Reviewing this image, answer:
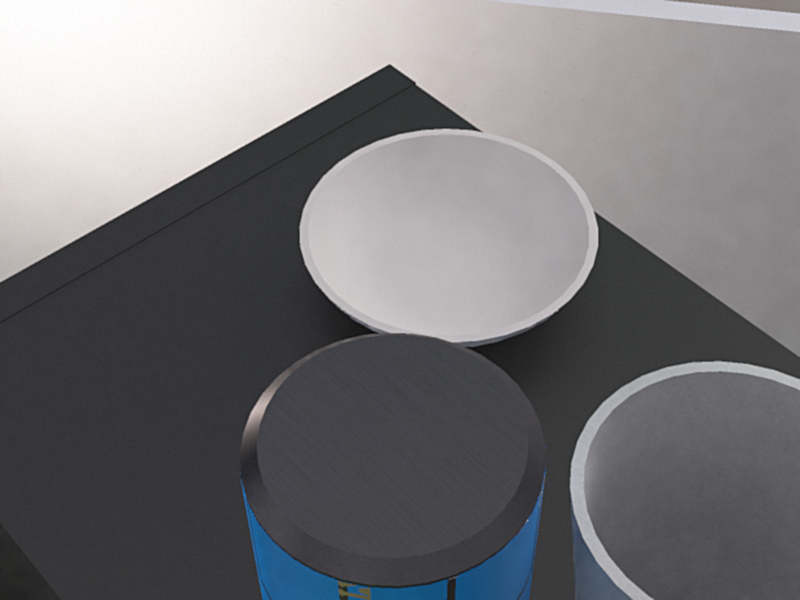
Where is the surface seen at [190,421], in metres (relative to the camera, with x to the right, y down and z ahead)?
(-0.070, 0.040, 0.434)

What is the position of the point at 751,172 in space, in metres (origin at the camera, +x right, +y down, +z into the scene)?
(0.254, -0.092, 0.944)

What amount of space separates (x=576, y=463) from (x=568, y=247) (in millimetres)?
176

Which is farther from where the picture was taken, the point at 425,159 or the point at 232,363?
the point at 425,159

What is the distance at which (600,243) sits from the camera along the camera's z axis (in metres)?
0.49

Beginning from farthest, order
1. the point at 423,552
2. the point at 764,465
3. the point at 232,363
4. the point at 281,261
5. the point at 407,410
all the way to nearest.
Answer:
the point at 281,261, the point at 232,363, the point at 764,465, the point at 407,410, the point at 423,552

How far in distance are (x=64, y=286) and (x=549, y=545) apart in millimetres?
200

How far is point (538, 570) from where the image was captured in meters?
0.40

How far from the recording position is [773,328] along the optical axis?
3.482 ft

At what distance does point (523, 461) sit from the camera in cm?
27.5

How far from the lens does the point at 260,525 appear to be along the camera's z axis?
0.889ft

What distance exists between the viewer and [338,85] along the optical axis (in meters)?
0.95

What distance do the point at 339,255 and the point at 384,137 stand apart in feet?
0.25

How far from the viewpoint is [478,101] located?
3.089ft

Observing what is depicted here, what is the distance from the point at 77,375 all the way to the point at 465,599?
0.22 m

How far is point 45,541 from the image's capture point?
404mm

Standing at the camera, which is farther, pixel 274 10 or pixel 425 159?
pixel 274 10

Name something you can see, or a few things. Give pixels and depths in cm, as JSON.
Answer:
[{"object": "bowl", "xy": [449, 236], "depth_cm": 48.3}]
